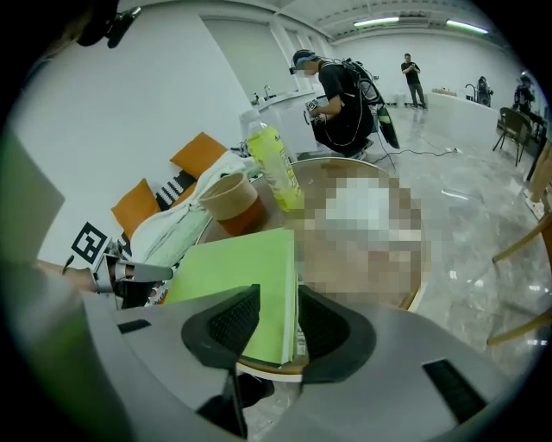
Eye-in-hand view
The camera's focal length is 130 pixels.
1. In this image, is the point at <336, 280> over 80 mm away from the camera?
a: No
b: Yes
b
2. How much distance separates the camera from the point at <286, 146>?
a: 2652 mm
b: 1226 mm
b
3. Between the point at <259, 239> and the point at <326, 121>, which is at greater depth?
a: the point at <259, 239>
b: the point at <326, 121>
b
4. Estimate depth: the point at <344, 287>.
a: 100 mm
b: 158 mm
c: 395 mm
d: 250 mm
b
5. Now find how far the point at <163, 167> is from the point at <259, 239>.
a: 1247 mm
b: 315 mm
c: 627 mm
a
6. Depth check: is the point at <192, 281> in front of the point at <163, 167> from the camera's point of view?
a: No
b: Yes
b
